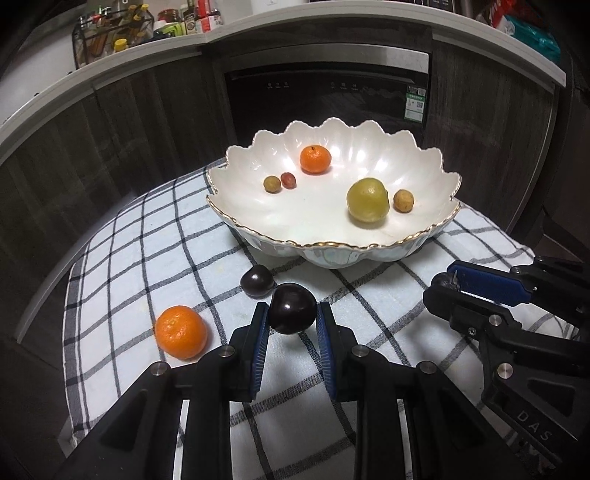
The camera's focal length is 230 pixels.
What depth would a depth sensor at the camera report for the orange tangerine at x=180, y=331?
1) 8.6 cm
2) 14.8 cm
3) 5.0 cm
-> 2)
From the camera, how far is the tan fruit at x=403, y=200?
1) 13.3 cm
2) 23.2 cm
-> 2)
What is the depth value of the spot at x=417, y=298?
1) 17.9 cm
2) 10.4 cm
-> 1)
What depth does the camera see the dark plum at x=292, y=308 at?
1) 31.4 cm
2) 11.2 cm
3) 6.7 cm
4) 18.8 cm
-> 2)
What's the length of the vector from the dark plum at x=292, y=308 to the tan fruit at x=403, y=200?
1) 19.5 cm
2) 33.2 cm
-> 1)
